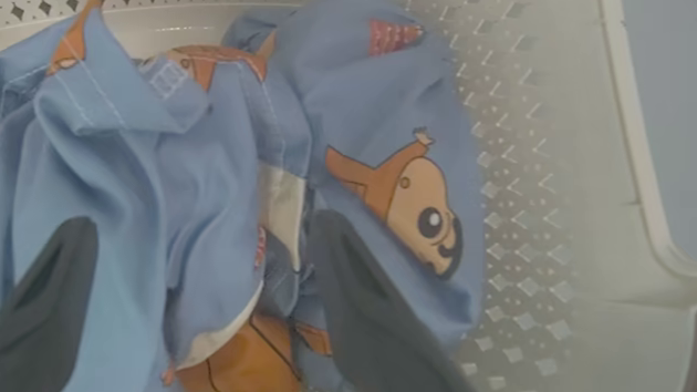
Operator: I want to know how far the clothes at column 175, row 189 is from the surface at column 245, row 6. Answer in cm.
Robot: approximately 12.8 cm
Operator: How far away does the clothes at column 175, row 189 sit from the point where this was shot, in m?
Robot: approximately 0.129 m
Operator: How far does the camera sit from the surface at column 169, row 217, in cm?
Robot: approximately 12.8 cm
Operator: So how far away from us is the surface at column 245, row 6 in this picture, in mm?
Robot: approximately 228 mm
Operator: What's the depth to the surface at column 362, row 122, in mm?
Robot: approximately 163 mm
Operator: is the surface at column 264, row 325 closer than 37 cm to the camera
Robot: yes
